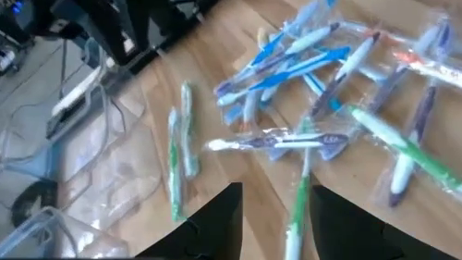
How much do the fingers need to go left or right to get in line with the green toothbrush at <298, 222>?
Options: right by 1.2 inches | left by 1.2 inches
right by 1.2 inches
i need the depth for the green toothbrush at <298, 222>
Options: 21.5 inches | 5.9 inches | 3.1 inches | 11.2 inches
11.2 inches
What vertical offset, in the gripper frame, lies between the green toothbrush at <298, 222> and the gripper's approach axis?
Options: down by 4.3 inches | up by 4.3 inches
down by 4.3 inches
